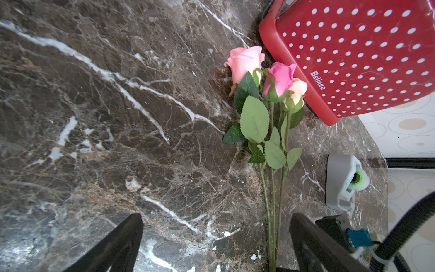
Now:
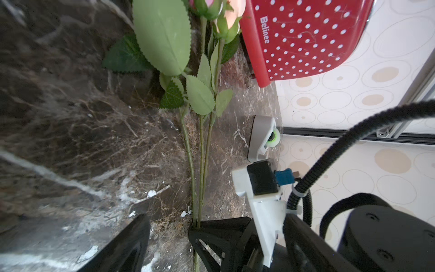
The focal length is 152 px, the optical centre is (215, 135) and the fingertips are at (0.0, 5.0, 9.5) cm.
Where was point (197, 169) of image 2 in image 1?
[264, 215]
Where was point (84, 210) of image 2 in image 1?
[188, 240]
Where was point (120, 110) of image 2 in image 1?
[205, 175]
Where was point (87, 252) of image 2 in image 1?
[190, 269]
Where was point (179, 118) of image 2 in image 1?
[243, 173]
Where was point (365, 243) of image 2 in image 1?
out of view
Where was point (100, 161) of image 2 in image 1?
[196, 209]
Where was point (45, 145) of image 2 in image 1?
[174, 200]
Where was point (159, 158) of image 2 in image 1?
[230, 205]
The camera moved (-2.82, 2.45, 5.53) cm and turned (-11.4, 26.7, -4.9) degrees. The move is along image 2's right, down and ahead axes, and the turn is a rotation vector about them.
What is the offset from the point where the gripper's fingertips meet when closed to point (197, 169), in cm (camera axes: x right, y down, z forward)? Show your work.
In image 1: (264, 215)
Lens distortion: small
Without the rotation = (264, 215) rotated by (11.4, -26.7, 4.9) degrees = (185, 178)
Parallax in x = 185 - 197 = -12 px
Pixels from centre = 185 - 215 = -30 px
Depth = (focal length * move right - pixels from centre * move ahead) / parallax = (152 * (-2.82) - (-30) * 5.53) / (-12) = (-428.64 - (-165.9)) / (-12) = -262.74 / (-12) = 21.9 cm
Right of the camera ≈ -2.5 cm
Down from the camera ≈ 4.5 cm
From the fingertips = (right, down, depth) - fingertips = (-2.5, 4.5, 21.9) - (0.0, 5.0, 9.5) = (-2.5, -0.5, 12.4) cm
Would the fingertips close on that exact spot? no
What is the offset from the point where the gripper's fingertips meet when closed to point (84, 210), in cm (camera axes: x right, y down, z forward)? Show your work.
In image 1: (188, 240)
Lens distortion: small
Without the rotation = (188, 240) rotated by (11.4, -26.7, 4.9) degrees = (101, 211)
Parallax in x = 101 - 84 = 17 px
Pixels from centre = 101 - 215 = -114 px
Depth = (focal length * move right - pixels from centre * move ahead) / parallax = (152 * (-2.82) - (-114) * 5.53) / 17 = (-428.64 - (-630.42)) / 17 = 201.78 / 17 = 11.9 cm
Right of the camera ≈ -10.3 cm
Down from the camera ≈ 5.4 cm
From the fingertips = (right, down, depth) - fingertips = (-10.3, 5.4, 11.9) - (0.0, 5.0, 9.5) = (-10.3, 0.4, 2.4) cm
Would the fingertips close on that exact spot? no
